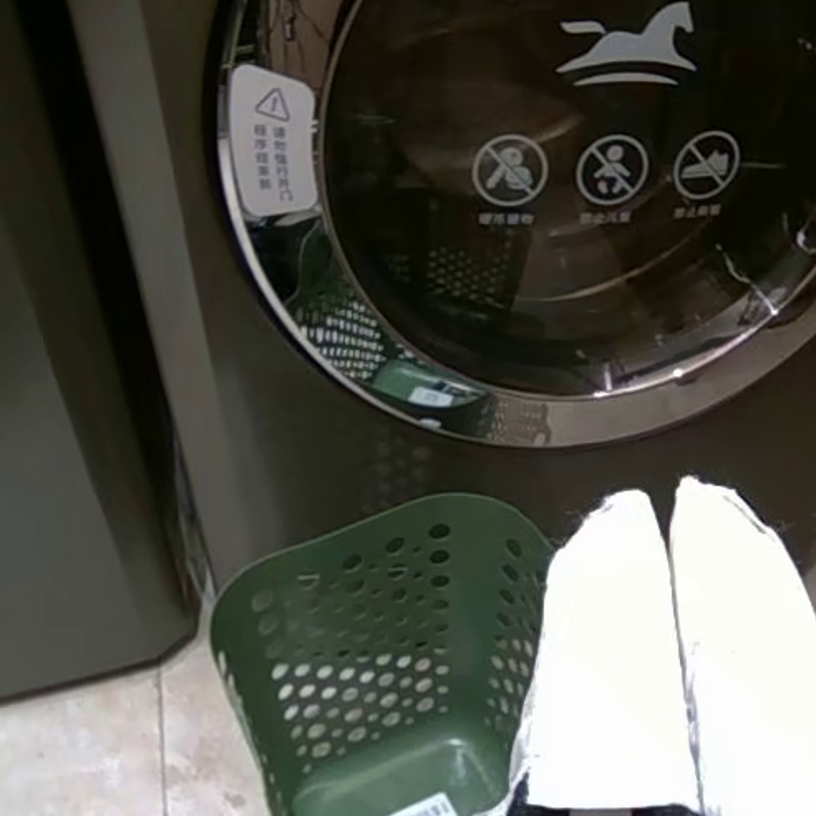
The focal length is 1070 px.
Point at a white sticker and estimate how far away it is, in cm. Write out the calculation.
Position in the image: (266, 100)
Endpoints: (269, 71), (274, 215)
Size in the image = sqrt((274 - 269)**2 + (215 - 71)**2) = 144 px
Physical size ~ 9.1 cm
Distance from the camera = focal length * physical size / size in the image = 1070 * 9.1 / 144 = 67.6 cm
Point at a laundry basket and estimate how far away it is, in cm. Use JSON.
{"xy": [377, 626], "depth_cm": 93.8}
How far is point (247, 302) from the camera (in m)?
0.770
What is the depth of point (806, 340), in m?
0.905
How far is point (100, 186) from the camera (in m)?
0.745
